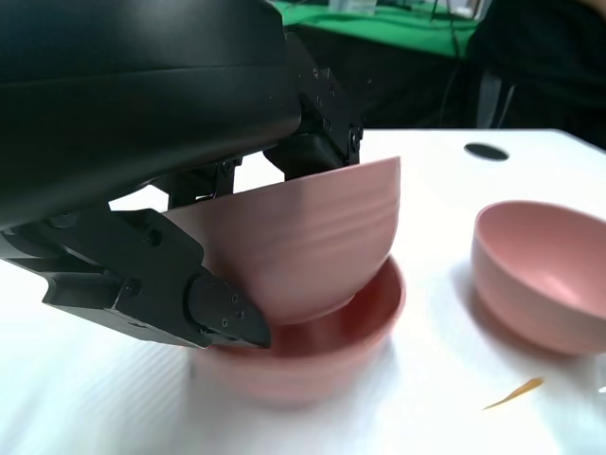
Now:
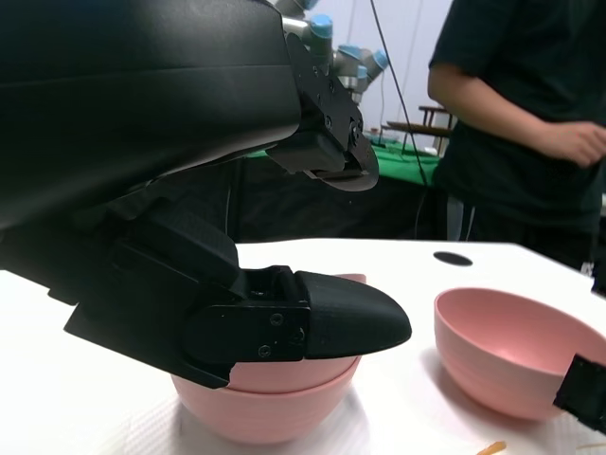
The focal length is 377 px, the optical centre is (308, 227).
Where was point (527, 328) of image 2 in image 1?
[577, 247]
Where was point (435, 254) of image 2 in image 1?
[465, 146]
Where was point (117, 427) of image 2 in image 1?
[125, 372]
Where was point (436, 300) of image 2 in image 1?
[478, 217]
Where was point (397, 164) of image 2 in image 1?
[425, 33]
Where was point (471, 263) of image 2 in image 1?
[507, 156]
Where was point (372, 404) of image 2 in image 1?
[397, 335]
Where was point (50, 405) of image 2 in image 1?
[53, 349]
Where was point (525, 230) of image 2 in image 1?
[569, 112]
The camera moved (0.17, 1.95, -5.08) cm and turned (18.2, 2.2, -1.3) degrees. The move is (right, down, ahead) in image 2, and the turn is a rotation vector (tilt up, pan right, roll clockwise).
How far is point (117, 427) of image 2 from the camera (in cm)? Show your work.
Match in image 1: (125, 372)
Lens distortion: small
With the camera's turn undone = (125, 372) rotated by (-18.2, -2.2, 1.3) degrees = (61, 535)
Parallax in y = 535 - 427 = 108 px
Pixels from centre = 535 - 227 = 308 px
Depth = (focal length · move down - pixels from centre · move ahead) / parallax = (377 · 1.95 - 308 · (-5.08)) / 108 = (735.15 - (-1564.64)) / 108 = 2299.79 / 108 = 21.3 cm
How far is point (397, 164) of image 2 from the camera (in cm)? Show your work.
Match in image 1: (425, 33)
Lens distortion: small
With the camera's turn undone = (425, 33) rotated by (-18.2, -2.2, 1.3) degrees = (401, 170)
Parallax in y = 170 - 164 = 6 px, too small to triangulate
Estimated depth ≈ 96.8 cm
